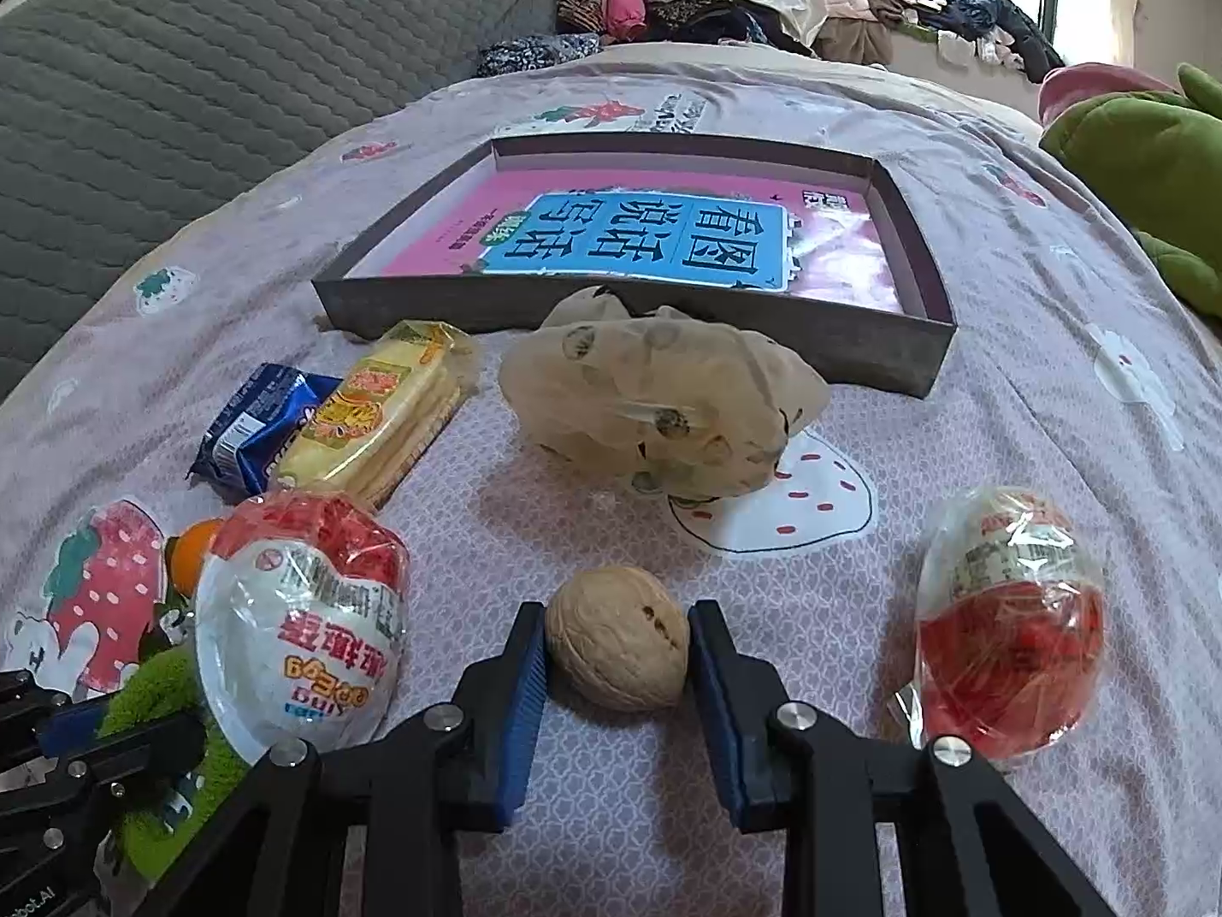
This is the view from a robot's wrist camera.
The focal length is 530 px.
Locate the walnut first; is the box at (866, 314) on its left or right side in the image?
Right.
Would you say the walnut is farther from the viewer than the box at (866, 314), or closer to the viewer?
Closer.
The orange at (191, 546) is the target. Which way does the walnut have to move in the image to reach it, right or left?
Left.
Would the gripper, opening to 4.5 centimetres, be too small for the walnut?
No.
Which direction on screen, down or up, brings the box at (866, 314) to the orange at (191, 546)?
Down.
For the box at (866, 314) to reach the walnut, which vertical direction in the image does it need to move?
Down.
